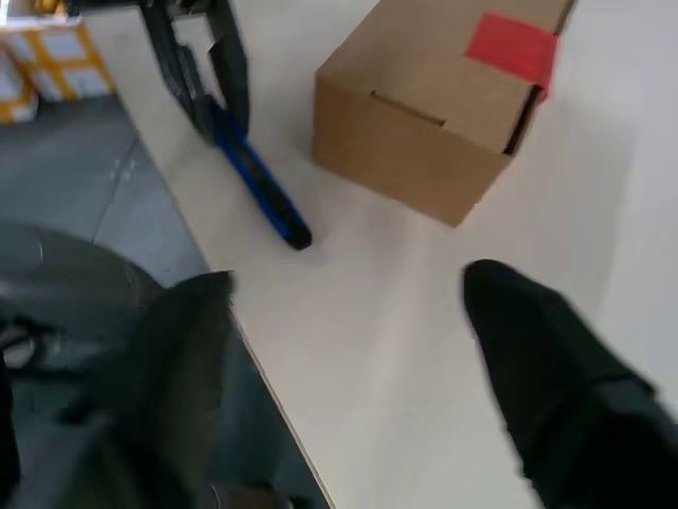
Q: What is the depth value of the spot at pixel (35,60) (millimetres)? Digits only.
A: 938
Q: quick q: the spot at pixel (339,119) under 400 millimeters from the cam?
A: yes
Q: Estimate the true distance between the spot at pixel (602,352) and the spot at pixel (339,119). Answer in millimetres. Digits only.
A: 188
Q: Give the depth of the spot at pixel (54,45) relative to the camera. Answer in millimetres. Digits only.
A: 909
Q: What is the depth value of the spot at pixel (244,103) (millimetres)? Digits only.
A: 223
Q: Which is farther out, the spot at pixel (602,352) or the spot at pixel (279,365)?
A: spot at pixel (279,365)
